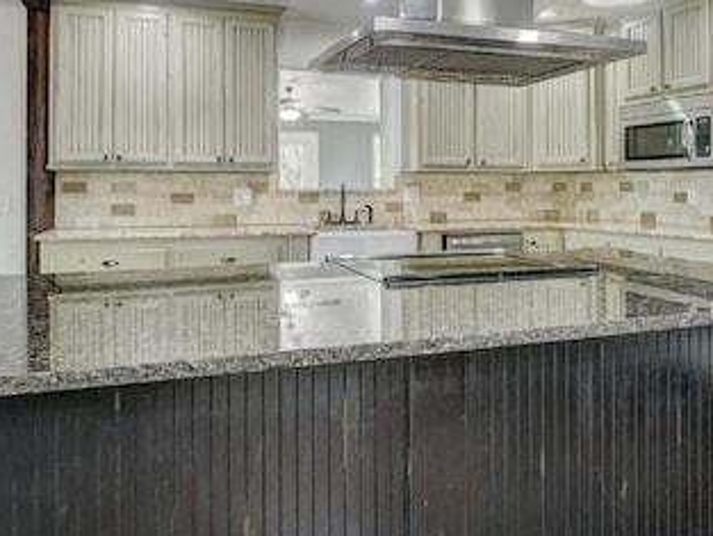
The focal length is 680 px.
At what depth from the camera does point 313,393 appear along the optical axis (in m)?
1.59

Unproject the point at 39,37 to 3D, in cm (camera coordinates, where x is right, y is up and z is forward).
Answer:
(-193, 141, 398)

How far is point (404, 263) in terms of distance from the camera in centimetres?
241

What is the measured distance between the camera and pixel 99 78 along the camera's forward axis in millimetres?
3996

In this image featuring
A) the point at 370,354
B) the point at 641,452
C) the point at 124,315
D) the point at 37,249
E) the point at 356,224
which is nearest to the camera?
the point at 370,354

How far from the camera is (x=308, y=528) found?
1621 millimetres

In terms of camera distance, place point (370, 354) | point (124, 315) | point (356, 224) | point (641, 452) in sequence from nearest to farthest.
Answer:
point (370, 354), point (124, 315), point (641, 452), point (356, 224)

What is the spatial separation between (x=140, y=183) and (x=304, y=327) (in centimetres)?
337

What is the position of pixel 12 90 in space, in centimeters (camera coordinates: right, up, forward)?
(-209, 109, 400)

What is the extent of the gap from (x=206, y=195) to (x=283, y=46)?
3.90 ft

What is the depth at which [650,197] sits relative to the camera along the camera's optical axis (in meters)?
4.69

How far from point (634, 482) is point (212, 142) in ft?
10.4

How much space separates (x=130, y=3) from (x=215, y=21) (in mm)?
517

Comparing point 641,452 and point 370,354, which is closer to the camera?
point 370,354

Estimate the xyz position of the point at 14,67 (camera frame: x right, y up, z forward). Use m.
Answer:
(-2.08, 1.23, 3.99)

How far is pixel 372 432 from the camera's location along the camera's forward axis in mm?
1647

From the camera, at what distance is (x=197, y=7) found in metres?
4.13

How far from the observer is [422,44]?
211 cm

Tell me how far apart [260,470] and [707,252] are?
304cm

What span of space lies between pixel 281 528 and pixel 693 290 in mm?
1219

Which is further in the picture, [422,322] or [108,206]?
[108,206]

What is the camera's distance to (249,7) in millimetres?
4220

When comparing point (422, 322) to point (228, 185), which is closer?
point (422, 322)
